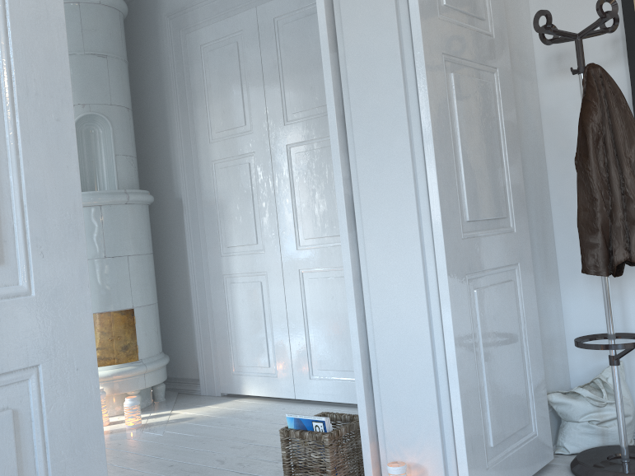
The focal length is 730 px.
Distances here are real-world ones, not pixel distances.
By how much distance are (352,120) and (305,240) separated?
174cm

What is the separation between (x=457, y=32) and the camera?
2.47m

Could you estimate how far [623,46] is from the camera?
2996 millimetres

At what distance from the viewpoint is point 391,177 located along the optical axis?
2.38m

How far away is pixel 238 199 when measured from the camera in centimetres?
444

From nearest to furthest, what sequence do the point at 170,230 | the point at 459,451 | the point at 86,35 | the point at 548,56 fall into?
the point at 459,451, the point at 548,56, the point at 86,35, the point at 170,230

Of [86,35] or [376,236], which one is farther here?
[86,35]

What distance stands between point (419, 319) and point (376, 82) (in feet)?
2.56

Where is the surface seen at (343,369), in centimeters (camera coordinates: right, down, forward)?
(14, 72, 402)

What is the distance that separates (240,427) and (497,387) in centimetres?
174

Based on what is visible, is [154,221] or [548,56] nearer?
[548,56]

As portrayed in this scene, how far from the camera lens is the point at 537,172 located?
3132 millimetres

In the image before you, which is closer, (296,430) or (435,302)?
(435,302)

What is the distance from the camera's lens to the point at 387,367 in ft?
8.00

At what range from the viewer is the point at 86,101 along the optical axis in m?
4.31

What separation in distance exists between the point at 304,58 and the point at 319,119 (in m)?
0.36

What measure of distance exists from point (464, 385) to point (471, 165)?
719 mm

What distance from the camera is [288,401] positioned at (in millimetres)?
4313

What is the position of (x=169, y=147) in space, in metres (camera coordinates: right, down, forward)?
(-1.00, -0.61, 4.88)

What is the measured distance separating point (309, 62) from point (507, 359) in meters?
2.16

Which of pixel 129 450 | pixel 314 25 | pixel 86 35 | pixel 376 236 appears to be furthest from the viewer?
pixel 86 35

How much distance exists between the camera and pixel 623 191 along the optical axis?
256 centimetres

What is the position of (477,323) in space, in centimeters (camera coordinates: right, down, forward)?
(52, 28, 241)
